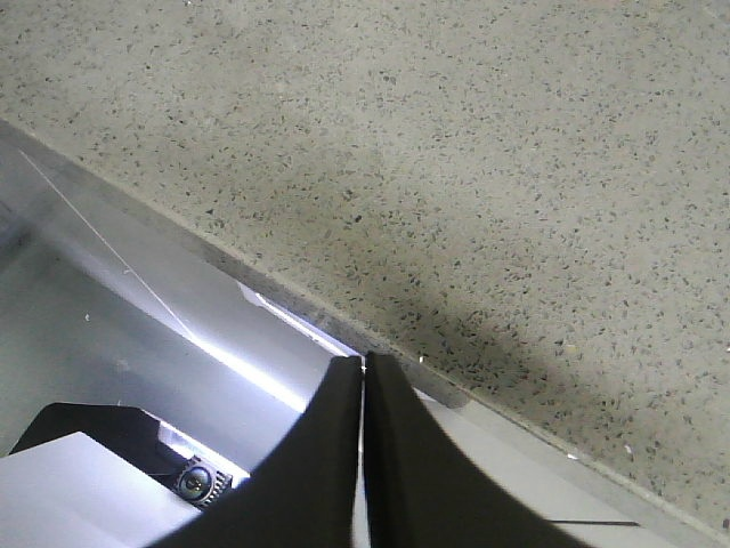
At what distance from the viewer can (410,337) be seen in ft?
0.739

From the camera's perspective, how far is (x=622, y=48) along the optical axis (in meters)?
0.292

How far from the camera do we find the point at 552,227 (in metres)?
0.248

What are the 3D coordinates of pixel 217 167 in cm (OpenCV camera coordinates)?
(-6.7, -4.3, 26.0)

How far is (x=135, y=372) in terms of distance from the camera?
3.360ft

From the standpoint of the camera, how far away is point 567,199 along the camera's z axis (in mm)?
254

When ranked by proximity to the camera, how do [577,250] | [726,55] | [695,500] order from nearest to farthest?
[695,500], [577,250], [726,55]

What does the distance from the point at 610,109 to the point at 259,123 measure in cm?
17.1

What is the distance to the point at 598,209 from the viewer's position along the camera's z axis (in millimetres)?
252

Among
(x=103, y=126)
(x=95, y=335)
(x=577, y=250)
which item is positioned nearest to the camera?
(x=577, y=250)

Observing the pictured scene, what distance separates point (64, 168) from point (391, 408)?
0.248 m

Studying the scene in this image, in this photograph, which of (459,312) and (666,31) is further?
(666,31)

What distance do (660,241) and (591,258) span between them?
0.107 ft

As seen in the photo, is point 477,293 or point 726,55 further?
point 726,55

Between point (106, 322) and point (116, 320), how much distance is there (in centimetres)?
1.9

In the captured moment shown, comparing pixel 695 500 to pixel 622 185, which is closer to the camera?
pixel 695 500

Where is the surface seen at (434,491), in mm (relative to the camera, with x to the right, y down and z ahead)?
(9, 28, 68)

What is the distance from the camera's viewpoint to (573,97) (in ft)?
0.915

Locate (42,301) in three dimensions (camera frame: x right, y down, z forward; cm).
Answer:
(-60.4, 7.8, 107.4)

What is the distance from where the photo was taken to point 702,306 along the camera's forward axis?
0.762ft

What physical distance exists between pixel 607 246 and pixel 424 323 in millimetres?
88

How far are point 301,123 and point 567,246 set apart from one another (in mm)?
135

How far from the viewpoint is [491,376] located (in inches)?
8.61
